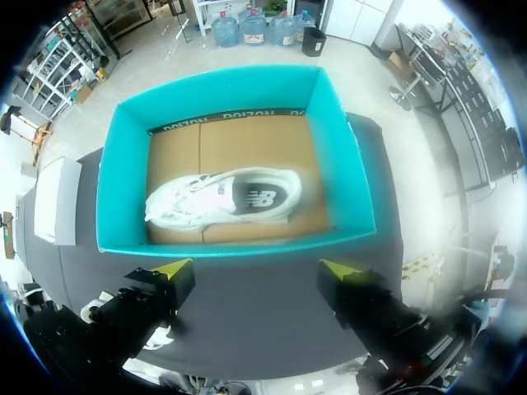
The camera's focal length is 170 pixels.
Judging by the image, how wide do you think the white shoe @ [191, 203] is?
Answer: 7.1 cm
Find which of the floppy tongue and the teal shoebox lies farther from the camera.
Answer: the teal shoebox
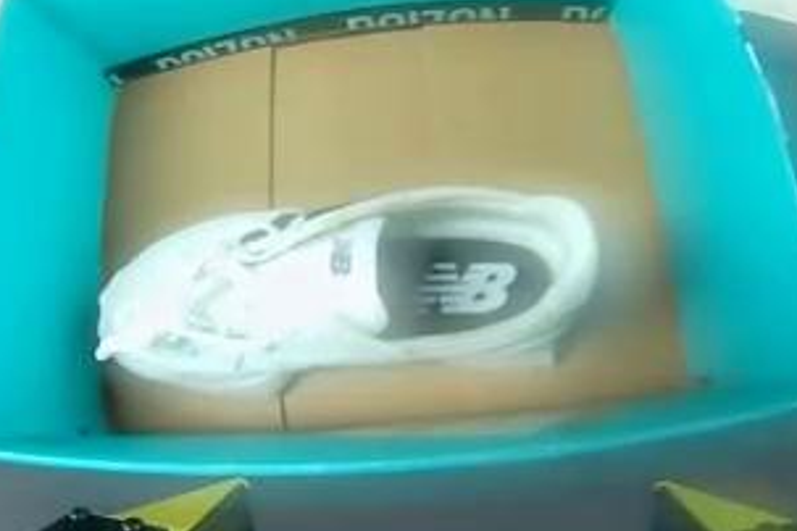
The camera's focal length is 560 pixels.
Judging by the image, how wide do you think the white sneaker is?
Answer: 7.3 cm
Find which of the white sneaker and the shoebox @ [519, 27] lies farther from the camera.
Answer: the shoebox
